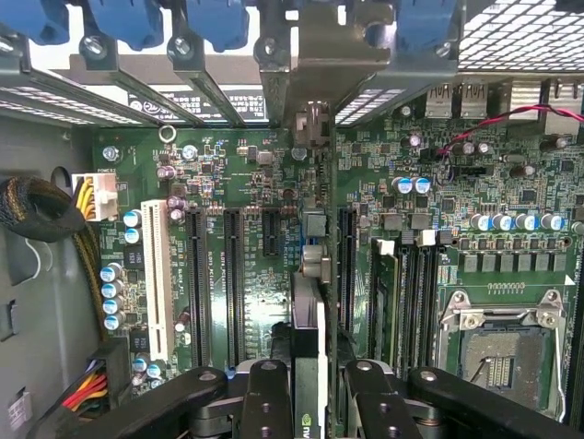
### Please report the distance between the lens and the motherboard seen at (226, 183).
19.6 cm

### What's the distance to the spot at pixel (249, 34) from the camera position?
8.3 cm

### Find the difference in distance from the camera, the spot at pixel (401, 284) versus the spot at pixel (29, 13).
13.3 cm

### Distance of the motherboard seen at (226, 183) relative to the spot at pixel (402, 310)?
12.3 cm

### The spot at pixel (173, 256) — depth?
19.9 cm

